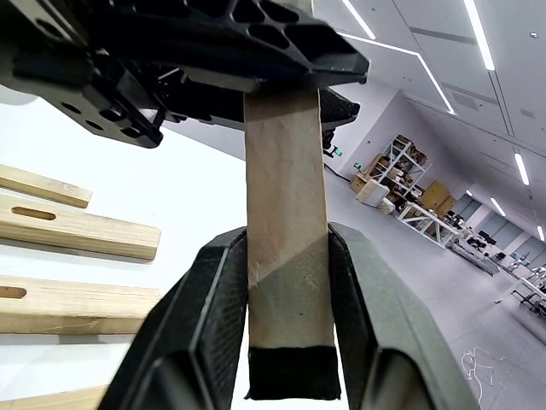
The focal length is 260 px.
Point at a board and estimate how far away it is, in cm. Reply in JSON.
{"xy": [37, 307], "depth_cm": 18.0}
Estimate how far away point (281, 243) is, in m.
0.09
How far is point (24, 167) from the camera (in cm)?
31.0
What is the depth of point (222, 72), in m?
0.09
